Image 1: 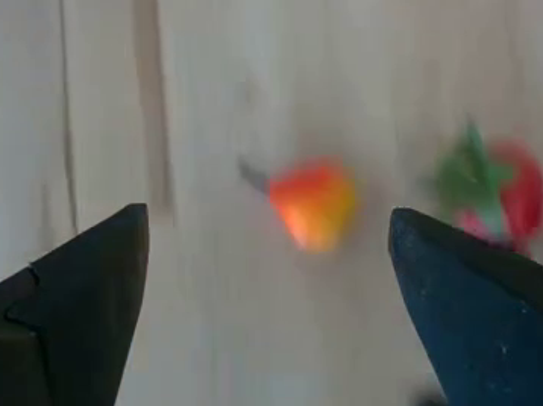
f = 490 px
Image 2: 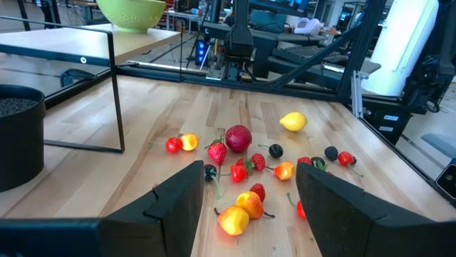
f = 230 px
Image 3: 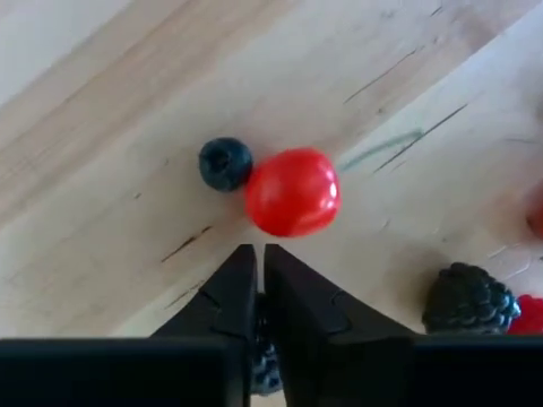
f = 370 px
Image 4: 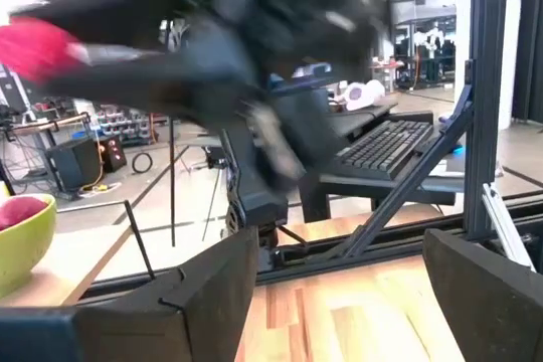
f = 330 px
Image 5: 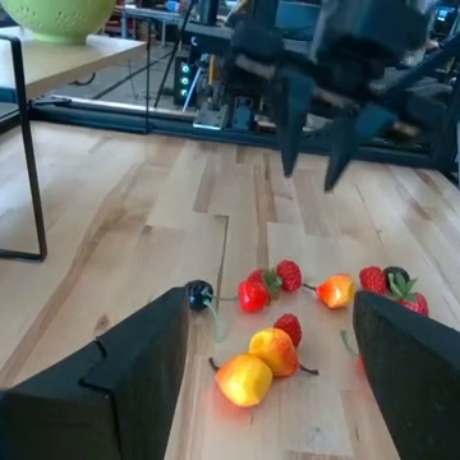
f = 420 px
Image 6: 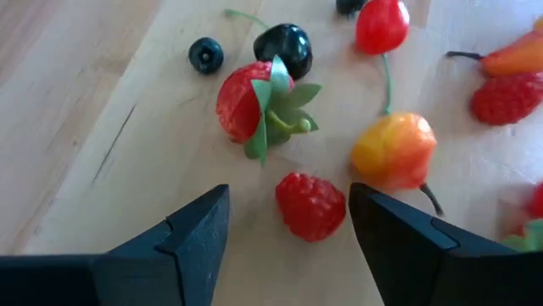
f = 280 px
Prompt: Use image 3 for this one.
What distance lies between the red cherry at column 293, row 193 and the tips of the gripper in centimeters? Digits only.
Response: 2.6

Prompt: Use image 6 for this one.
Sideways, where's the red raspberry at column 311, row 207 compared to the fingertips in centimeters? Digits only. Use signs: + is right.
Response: 0.4

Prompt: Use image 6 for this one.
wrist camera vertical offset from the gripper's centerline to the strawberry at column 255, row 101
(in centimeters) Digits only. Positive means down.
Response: -3.8

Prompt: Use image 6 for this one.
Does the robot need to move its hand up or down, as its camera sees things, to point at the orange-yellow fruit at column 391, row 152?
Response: up

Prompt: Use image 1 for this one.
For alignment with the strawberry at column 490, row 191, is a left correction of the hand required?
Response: No

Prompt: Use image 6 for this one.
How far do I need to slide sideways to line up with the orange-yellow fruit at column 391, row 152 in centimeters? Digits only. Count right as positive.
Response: 3.2

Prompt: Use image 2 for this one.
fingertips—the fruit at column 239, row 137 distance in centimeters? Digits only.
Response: 29.5

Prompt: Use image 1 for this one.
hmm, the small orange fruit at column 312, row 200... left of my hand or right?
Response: right

